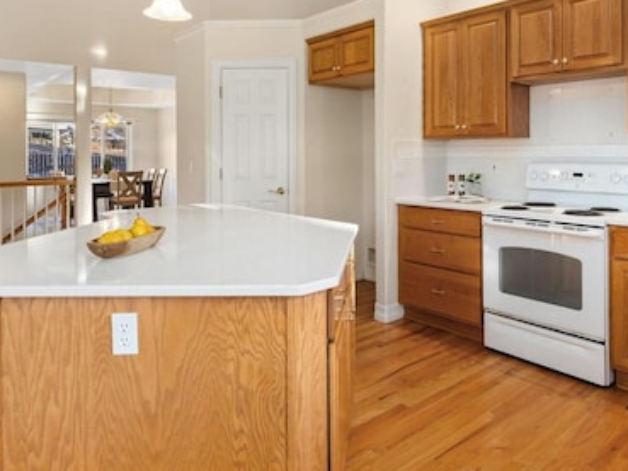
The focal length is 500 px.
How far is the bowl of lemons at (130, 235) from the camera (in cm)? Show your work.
Opposite edges: (94, 255), (159, 225)
True size ≈ 23.8 cm
Size in pixels = √((159 − 94)² + (255 − 225)²) = 72 px
Distance = focal length × true size / size in pixels = 500 × 23.8 / 72 = 165.3 cm
